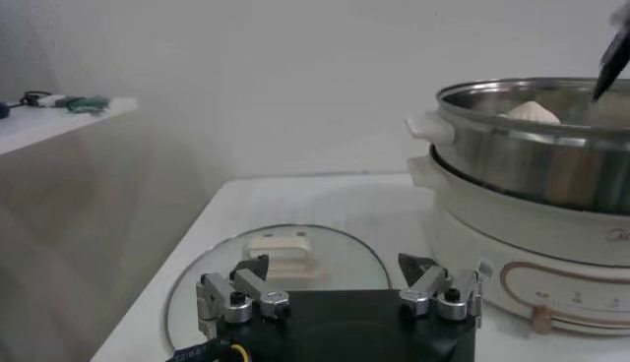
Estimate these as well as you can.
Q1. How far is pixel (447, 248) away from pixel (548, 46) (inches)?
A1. That's roughly 19.2 in.

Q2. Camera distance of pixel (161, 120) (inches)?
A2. About 27.8 in.

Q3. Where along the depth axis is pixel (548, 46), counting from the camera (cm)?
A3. Approximately 61.2 cm.

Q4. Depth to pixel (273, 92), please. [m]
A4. Around 0.673 m.

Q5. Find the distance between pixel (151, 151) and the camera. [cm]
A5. About 73.4 cm.

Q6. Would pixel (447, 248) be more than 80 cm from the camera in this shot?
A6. No.

